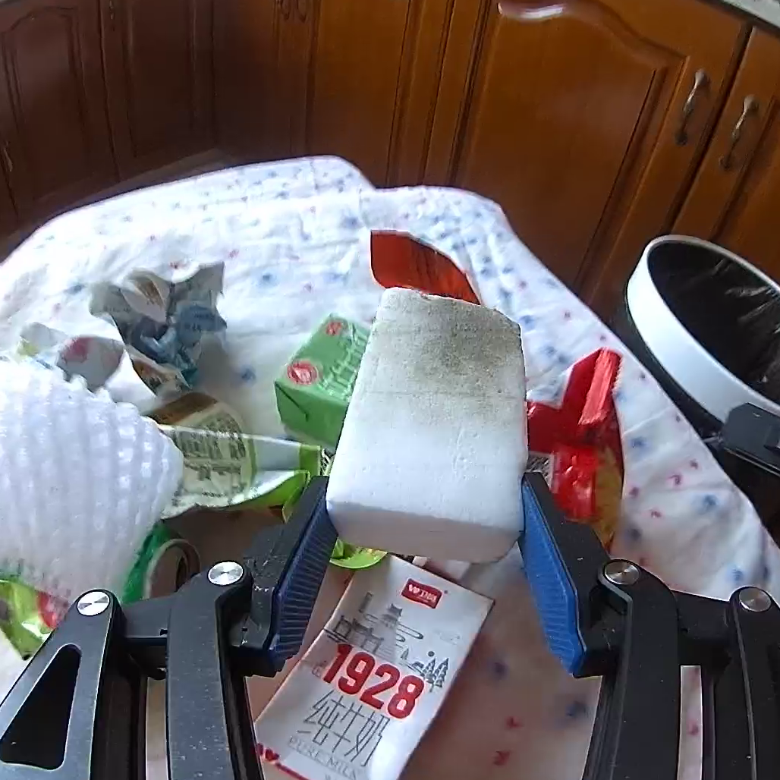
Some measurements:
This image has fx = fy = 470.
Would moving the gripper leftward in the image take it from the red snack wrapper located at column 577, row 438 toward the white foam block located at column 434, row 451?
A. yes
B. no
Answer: A
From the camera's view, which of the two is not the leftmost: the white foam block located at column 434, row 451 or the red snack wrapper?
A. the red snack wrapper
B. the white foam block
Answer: A
